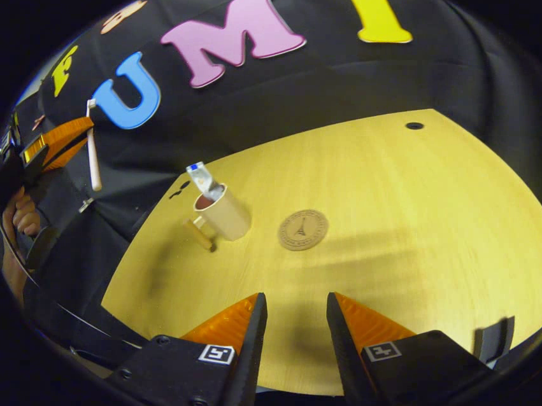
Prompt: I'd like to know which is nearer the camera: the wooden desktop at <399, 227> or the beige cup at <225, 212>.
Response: The wooden desktop

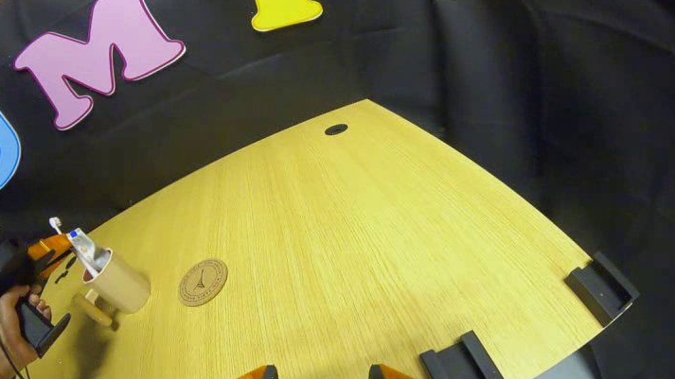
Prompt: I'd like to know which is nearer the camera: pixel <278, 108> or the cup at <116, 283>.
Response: The cup at <116, 283>

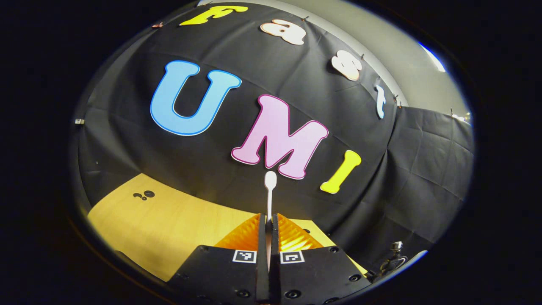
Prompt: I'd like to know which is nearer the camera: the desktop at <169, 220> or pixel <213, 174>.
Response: The desktop at <169, 220>

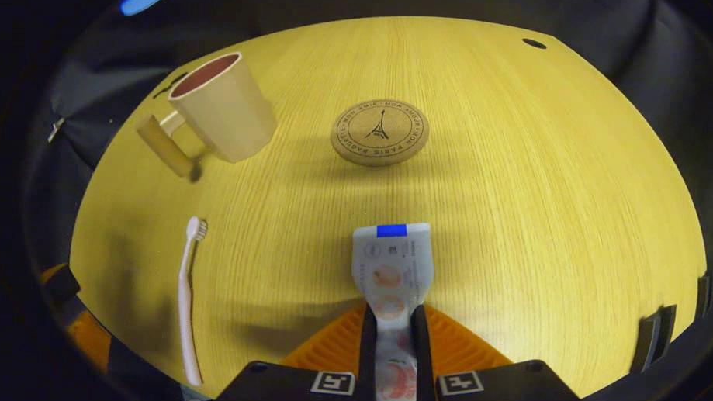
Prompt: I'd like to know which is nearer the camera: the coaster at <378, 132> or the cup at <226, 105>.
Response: The cup

